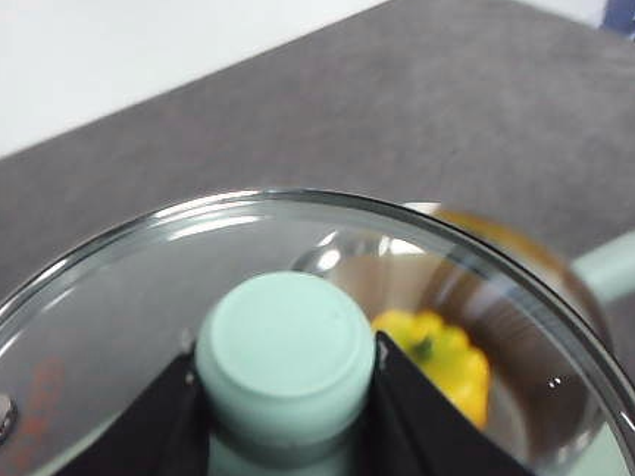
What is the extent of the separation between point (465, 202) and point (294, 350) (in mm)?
543

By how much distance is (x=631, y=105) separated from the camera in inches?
29.87

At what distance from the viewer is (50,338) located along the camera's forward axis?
155 mm

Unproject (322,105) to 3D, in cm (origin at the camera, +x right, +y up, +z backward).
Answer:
(0.6, 14.9, -74.1)

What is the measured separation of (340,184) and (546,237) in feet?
0.61

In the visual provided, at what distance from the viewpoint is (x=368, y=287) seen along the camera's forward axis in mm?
169

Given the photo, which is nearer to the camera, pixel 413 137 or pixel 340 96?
pixel 413 137

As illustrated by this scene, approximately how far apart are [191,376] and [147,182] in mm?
542

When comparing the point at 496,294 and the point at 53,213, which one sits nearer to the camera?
the point at 496,294

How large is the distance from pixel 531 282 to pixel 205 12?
2.115 feet

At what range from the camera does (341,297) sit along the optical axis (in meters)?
0.11

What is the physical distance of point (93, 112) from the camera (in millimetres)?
690

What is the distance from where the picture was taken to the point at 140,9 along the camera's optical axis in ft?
2.18

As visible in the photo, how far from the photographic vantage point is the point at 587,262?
39.8 cm

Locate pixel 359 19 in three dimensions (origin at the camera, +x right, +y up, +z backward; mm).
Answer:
(58, 303, -913)

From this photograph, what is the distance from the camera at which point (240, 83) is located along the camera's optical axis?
0.78m

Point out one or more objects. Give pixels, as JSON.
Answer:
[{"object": "pumpkin", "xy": [441, 360]}]

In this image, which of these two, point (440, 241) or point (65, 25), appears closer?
point (440, 241)
